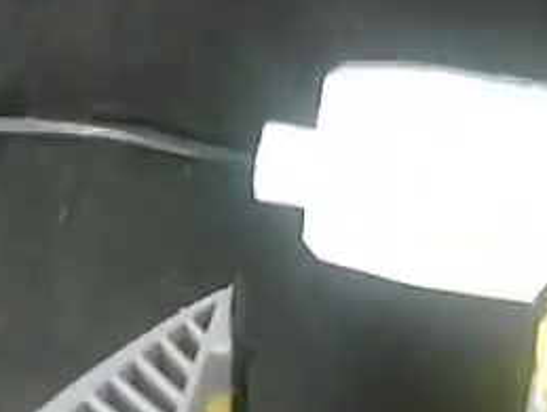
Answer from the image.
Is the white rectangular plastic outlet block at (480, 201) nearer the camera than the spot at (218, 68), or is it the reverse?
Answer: The white rectangular plastic outlet block at (480, 201).
